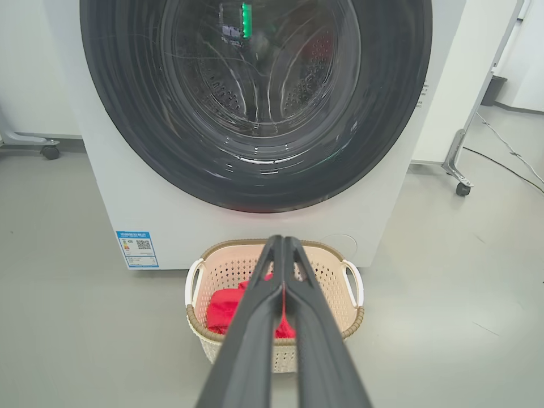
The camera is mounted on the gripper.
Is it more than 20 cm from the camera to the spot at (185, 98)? yes
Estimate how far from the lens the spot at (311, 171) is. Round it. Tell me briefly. 47 cm from the camera.
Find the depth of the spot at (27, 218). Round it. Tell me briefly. Estimated at 79 cm.
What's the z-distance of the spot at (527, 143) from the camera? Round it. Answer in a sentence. It's 180 cm away.
